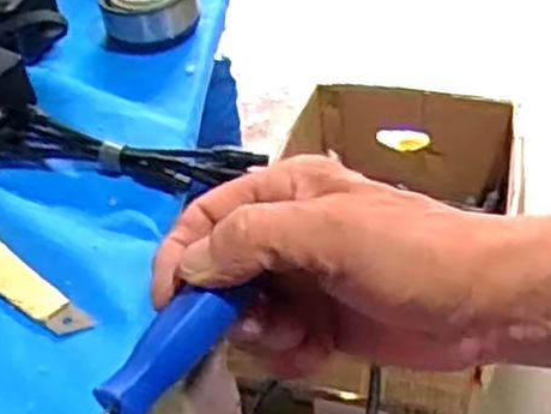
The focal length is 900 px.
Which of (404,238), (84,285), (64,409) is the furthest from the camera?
(84,285)

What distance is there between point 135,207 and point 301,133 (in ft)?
2.533

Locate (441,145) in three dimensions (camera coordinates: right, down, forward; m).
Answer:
(0.234, -0.086, 1.274)

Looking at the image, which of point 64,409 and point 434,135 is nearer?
point 64,409

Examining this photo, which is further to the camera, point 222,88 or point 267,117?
point 267,117

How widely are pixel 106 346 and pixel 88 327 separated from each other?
17mm

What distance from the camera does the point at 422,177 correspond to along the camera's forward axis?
131.3 cm

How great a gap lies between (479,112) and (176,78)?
72.0 centimetres

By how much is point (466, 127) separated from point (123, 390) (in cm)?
101.4

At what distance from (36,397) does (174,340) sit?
15.4 cm

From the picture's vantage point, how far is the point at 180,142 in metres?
0.545

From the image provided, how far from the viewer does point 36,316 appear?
0.456 m

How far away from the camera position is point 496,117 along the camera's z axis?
3.993 feet

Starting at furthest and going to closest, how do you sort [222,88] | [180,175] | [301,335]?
1. [222,88]
2. [180,175]
3. [301,335]

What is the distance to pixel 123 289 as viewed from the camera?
1.508 feet

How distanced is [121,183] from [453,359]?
0.825 feet

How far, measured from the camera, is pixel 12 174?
0.531 metres

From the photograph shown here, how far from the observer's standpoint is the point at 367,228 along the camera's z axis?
290 mm

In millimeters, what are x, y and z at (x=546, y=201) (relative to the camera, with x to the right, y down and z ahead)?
(425, -10, 1417)

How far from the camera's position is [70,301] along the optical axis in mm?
458

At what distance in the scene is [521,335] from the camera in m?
0.319

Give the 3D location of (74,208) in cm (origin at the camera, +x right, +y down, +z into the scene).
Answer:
(-11.3, 0.1, 50.8)

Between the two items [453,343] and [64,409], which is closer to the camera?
[453,343]
